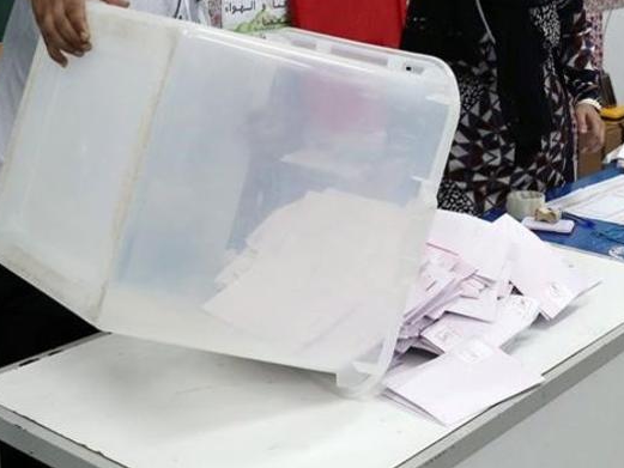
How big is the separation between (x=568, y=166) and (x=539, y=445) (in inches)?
56.0

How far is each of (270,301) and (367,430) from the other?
198 millimetres

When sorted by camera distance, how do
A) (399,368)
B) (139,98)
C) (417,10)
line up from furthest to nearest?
(417,10)
(399,368)
(139,98)

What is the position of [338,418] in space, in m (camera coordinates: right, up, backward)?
(0.03, -0.23, -1.40)

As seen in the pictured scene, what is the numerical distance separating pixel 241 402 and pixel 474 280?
0.42 metres

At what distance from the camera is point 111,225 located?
1.27m

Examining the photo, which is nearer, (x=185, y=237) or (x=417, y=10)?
(x=185, y=237)

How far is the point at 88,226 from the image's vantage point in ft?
4.33

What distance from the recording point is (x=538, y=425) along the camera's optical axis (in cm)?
153

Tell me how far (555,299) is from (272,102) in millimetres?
645

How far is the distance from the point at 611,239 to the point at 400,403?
1.01 meters

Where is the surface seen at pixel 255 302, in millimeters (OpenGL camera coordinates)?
(-64, -80, -1336)

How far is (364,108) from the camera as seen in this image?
1.28m

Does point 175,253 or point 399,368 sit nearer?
point 175,253

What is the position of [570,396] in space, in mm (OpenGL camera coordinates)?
(371, -236, -1577)

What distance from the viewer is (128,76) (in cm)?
129

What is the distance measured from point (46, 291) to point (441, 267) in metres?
0.57

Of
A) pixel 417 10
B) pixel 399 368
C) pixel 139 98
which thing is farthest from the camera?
pixel 417 10

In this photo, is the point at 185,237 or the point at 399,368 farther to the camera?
the point at 399,368

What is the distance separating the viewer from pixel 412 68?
140 cm

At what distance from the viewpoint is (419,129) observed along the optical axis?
1.31 meters

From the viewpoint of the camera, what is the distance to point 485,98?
262 cm

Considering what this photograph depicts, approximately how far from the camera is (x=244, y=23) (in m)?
3.12
